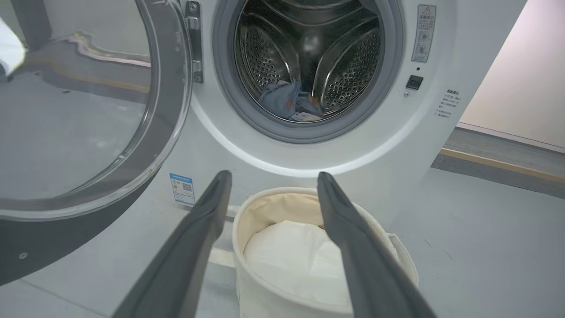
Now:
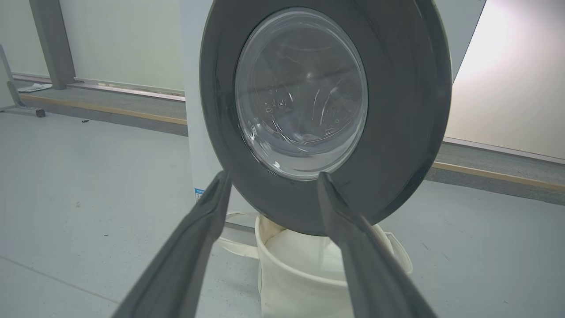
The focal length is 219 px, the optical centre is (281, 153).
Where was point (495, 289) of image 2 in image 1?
[502, 295]
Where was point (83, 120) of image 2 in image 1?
[63, 90]
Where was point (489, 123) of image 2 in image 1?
[503, 109]
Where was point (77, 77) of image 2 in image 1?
[54, 39]
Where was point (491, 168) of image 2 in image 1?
[502, 158]
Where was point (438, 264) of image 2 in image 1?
[442, 264]
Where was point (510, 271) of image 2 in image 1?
[518, 274]
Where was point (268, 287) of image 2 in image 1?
[245, 300]
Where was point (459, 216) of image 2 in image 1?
[465, 209]
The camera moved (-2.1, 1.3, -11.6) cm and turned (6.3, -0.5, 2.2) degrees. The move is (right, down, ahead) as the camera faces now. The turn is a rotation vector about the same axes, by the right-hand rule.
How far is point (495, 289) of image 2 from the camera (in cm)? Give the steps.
Same point in image 1: (502, 295)
Lens distortion: too large to triangulate
Depth by eye ~ 63.9 cm
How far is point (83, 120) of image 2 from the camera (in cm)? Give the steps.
Same point in image 1: (63, 90)
Lens distortion: too large to triangulate
Depth by eye ~ 159.8 cm
